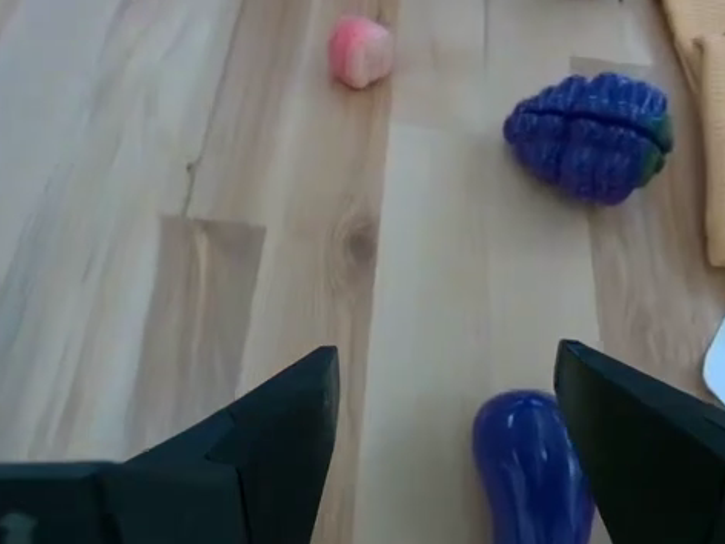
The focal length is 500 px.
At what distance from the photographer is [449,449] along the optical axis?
0.17 metres

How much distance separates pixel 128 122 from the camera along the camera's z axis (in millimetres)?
217

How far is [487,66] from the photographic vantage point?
0.784 ft

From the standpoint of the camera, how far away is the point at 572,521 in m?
0.13

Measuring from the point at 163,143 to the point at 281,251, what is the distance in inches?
2.80

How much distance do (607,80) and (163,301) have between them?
18.3 centimetres

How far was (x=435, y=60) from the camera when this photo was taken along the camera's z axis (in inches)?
9.41

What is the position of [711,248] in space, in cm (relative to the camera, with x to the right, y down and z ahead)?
(14.0, -1.0, 18.8)

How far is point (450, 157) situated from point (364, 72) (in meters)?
0.05

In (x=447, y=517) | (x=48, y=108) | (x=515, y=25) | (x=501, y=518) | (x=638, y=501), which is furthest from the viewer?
(x=515, y=25)

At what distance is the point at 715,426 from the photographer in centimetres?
6.3

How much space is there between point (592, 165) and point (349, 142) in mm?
99

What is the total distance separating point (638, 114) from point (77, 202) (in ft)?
0.69

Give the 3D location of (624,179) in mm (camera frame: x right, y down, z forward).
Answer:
(96, -34, 175)

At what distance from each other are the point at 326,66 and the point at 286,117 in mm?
35

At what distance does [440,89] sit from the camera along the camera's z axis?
23.1cm

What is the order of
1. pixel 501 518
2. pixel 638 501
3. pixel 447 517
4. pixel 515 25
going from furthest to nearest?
1. pixel 515 25
2. pixel 447 517
3. pixel 501 518
4. pixel 638 501

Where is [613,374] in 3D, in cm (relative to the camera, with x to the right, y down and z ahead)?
(4.4, 1.8, 8.3)

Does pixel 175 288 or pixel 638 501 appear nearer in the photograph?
pixel 638 501

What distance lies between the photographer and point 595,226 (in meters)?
0.20

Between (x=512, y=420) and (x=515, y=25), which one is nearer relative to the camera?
(x=512, y=420)

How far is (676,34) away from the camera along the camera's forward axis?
24.2 cm

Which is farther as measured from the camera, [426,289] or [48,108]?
[48,108]
